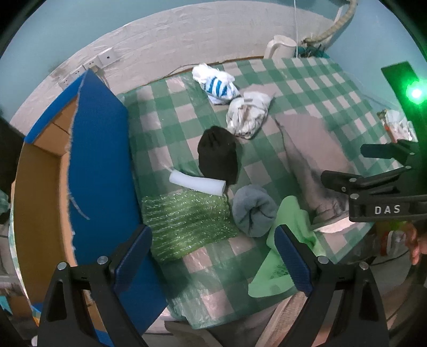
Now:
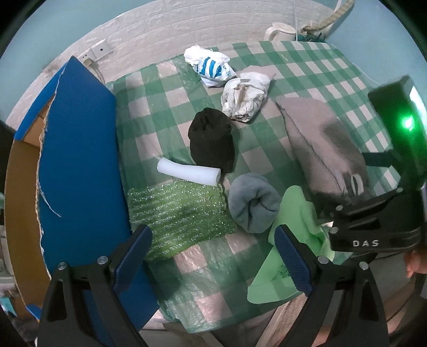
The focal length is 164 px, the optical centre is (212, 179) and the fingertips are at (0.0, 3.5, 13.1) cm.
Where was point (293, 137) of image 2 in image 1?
[289, 151]
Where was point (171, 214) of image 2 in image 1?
[182, 220]
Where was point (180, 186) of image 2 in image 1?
[190, 195]
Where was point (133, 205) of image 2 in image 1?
[146, 211]
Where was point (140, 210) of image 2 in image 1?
[153, 216]
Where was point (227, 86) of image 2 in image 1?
[232, 105]
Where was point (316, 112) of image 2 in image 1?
[312, 128]
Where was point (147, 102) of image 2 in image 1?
[158, 117]
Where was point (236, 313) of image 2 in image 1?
[237, 309]
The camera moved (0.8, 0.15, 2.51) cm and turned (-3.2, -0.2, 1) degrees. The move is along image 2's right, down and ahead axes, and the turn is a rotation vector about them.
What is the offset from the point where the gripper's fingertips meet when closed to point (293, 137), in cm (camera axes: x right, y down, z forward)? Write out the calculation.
In image 1: (289, 151)
Lens distortion: too large to triangulate
Estimated depth ≈ 19.9 cm
Right of the camera ≈ 11.0 cm
Down from the camera ≈ -5.8 cm
Offset = (right, down, depth) - fingertips = (11.0, -5.8, 19.9) - (0.0, 3.5, 13.1) = (11.0, -9.3, 6.8) cm
Is that point where the fingertips would close? no
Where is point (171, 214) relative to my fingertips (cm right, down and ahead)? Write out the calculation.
In image 1: (182, 220)
Lens distortion: small
With the camera's turn undone = (182, 220) rotated by (3.2, 0.2, -1) degrees = (184, 211)
Disparity in x = 184 - 171 = 13 px
Pixels from centre = 184 - 212 = -28 px
Depth = (focal length * move right - pixels from centre * move ahead) / disparity = (164 * 0.8 - (-28) * 2.51) / 13 = (131.2 - (-70.28)) / 13 = 201.48 / 13 = 15.5 cm
Right of the camera ≈ -4.0 cm
Down from the camera ≈ 3.4 cm
Offset = (right, down, depth) - fingertips = (-4.0, 3.4, 15.5) - (0.0, 3.5, 13.1) = (-4.0, -0.1, 2.4) cm
Is that point where the fingertips would close? no
